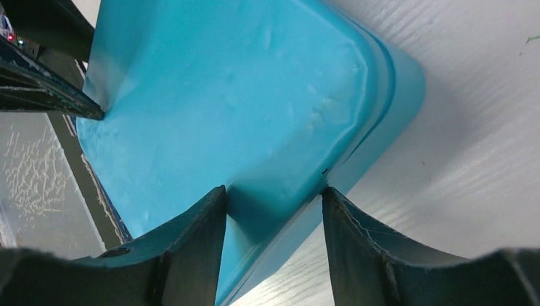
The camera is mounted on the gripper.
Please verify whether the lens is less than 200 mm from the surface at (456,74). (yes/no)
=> yes
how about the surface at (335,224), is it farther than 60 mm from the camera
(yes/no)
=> yes
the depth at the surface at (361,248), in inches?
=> 3.1 in
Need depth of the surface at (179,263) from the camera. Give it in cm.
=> 7.4 cm
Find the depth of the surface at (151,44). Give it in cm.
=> 17.4 cm
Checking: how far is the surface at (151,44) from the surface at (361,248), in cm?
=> 15.4 cm
